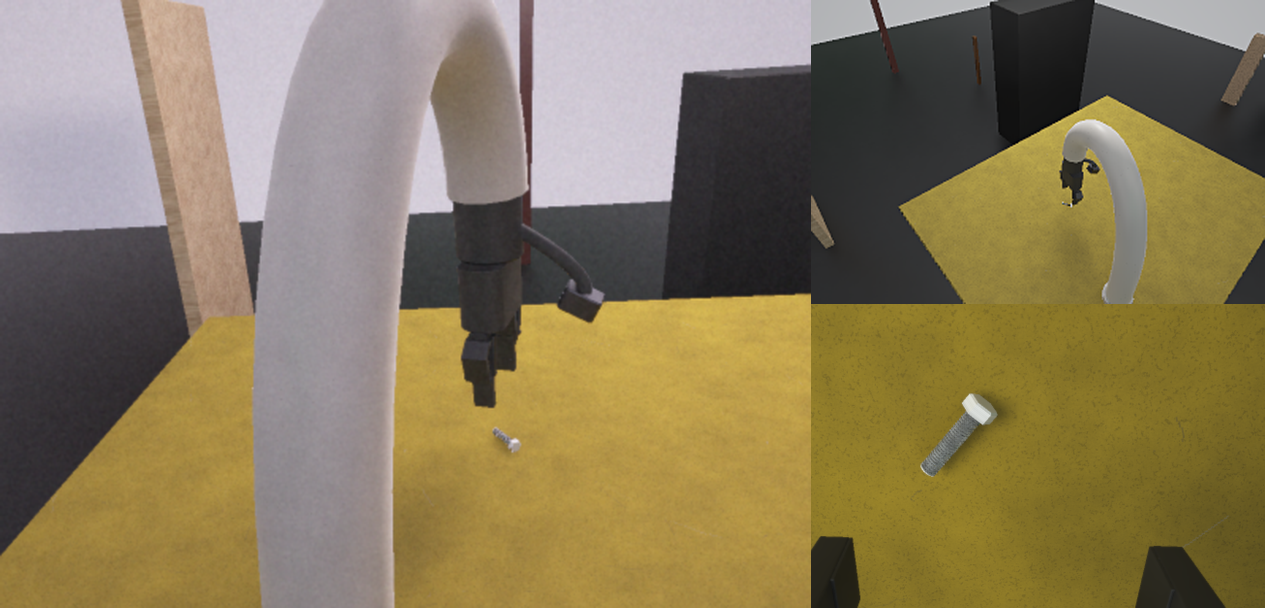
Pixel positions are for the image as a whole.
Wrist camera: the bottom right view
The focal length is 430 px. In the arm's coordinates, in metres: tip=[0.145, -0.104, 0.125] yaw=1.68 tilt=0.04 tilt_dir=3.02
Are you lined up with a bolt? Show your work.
Bolt: pixel (959, 432)
Where the gripper would land: (992, 444)
Offset right in the picture ≈ -0.014 m
Offset up in the picture ≈ 0.009 m
Picture right, in the arm's axes = (cos(yaw), sin(yaw)) = (cos(1.68), sin(1.68)) = (-0.109, 0.994)
Picture up, in the arm's axes = (-sin(yaw), cos(yaw)) = (-0.994, -0.109)
Move = offset right × picture right + offset up × picture up = -0.014 × (-0.109, 0.994) + 0.009 × (-0.994, -0.109) = (-0.007, -0.015) m
Target = tip + move = (0.145, -0.104) + (-0.007, -0.015) = (0.138, -0.119) m
Distance to move = √((-0.007)² + (-0.015)²) = 0.017 m
Lined up (within 0.02 m)? 0.017 < 0.02, so yes
